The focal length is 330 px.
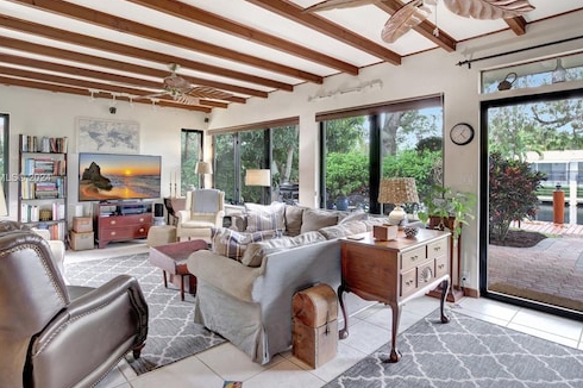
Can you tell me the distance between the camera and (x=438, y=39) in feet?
10.9

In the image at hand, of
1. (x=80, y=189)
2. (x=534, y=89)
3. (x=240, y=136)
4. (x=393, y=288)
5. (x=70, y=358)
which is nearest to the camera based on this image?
(x=70, y=358)

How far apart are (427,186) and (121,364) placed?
354 centimetres

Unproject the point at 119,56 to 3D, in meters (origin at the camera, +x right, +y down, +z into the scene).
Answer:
(-2.07, -1.65, 3.83)

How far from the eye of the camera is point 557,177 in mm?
3239

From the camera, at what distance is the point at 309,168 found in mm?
5117

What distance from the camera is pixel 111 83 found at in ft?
16.0

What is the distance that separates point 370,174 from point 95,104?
198 inches

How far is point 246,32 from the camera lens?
3195 mm

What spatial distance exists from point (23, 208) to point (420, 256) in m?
5.80

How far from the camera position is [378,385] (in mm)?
2165

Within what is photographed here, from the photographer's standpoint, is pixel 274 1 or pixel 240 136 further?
pixel 240 136

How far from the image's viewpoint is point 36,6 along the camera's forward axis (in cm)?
245

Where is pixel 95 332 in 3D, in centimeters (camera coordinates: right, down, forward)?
(-104, 73, 175)

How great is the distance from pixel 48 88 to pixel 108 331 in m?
5.09

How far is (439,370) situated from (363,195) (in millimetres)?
2607

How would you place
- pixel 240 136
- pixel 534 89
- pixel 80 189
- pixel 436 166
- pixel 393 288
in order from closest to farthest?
pixel 393 288
pixel 534 89
pixel 436 166
pixel 80 189
pixel 240 136

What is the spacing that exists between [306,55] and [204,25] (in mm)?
1306

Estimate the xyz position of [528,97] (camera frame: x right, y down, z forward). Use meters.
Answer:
(2.29, -0.94, 3.24)

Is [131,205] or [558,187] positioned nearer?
[558,187]

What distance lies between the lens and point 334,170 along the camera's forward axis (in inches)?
195

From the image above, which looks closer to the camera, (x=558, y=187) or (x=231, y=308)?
(x=231, y=308)

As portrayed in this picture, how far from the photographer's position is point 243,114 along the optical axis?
6354 mm
